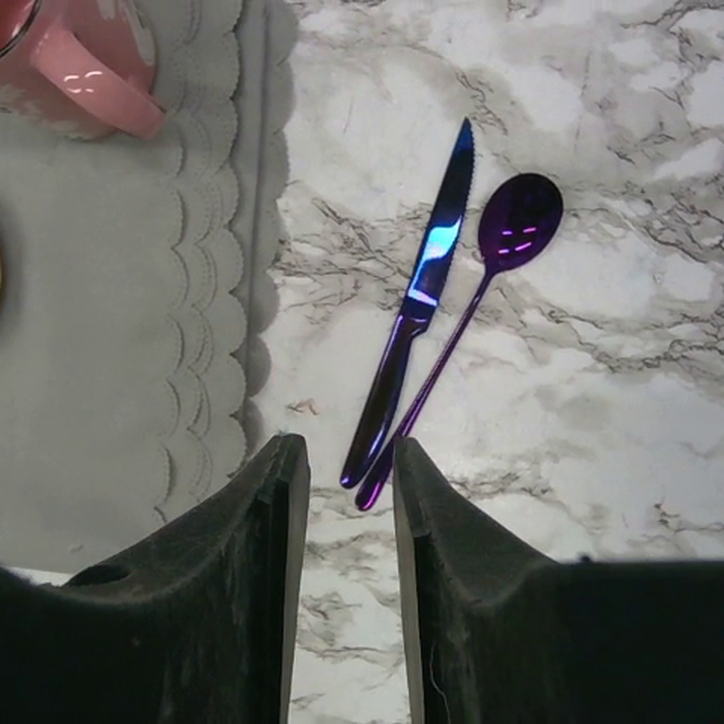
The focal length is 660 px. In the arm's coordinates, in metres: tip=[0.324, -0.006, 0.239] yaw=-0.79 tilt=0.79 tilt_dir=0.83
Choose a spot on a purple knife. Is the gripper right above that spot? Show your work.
Purple knife: at (441, 237)
Going straight down, the gripper lands at: (384, 367)
Gap right in the picture: about 0.032 m
Gap up in the picture: about 0.072 m
Picture right, in the arm's axes = (cos(yaw), sin(yaw)) = (cos(-0.79), sin(-0.79)) = (0.704, -0.710)
Picture up, in the arm's axes = (-sin(yaw), cos(yaw)) = (0.710, 0.704)
Move = gap right * picture right + gap up * picture up = 0.032 * (0.704, -0.710) + 0.072 * (0.710, 0.704) = (0.074, 0.028) m
Goal = tip + move = (0.324, -0.006) + (0.074, 0.028) = (0.398, 0.022) m
Distance to move = sqrt(0.074^2 + 0.028^2) = 0.079 m
Lined up (within 0.02 m)? 0.079 >= 0.02, so no
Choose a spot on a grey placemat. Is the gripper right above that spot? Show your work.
Grey placemat: at (73, 436)
Going straight down, the gripper lands at: (384, 367)
Gap right in the picture: about -0.179 m
Gap up in the picture: about -0.039 m
Picture right, in the arm's axes = (cos(yaw), sin(yaw)) = (cos(-0.79), sin(-0.79)) = (0.704, -0.710)
Picture up, in the arm's axes = (-sin(yaw), cos(yaw)) = (0.710, 0.704)
Move = gap right * picture right + gap up * picture up = -0.179 * (0.704, -0.710) + (-0.039) * (0.710, 0.704) = (-0.154, 0.100) m
Goal = tip + move = (0.324, -0.006) + (-0.154, 0.100) = (0.170, 0.094) m
Distance to move = sqrt((-0.154)^2 + 0.100^2) = 0.184 m
Lined up (within 0.02 m)? 0.184 >= 0.02, so no
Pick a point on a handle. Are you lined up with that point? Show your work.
Handle: at (107, 97)
Going straight down, the gripper lands at: (384, 367)
Gap right in the picture: about -0.105 m
Gap up in the picture: about 0.117 m
Picture right, in the arm's axes = (cos(yaw), sin(yaw)) = (cos(-0.79), sin(-0.79)) = (0.704, -0.710)
Picture up, in the arm's axes = (-sin(yaw), cos(yaw)) = (0.710, 0.704)
Move = gap right * picture right + gap up * picture up = -0.105 * (0.704, -0.710) + 0.117 * (0.710, 0.704) = (0.009, 0.157) m
Goal = tip + move = (0.324, -0.006) + (0.009, 0.157) = (0.333, 0.151) m
Distance to move = sqrt(0.009^2 + 0.157^2) = 0.157 m
Lined up (within 0.02 m)? 0.157 >= 0.02, so no
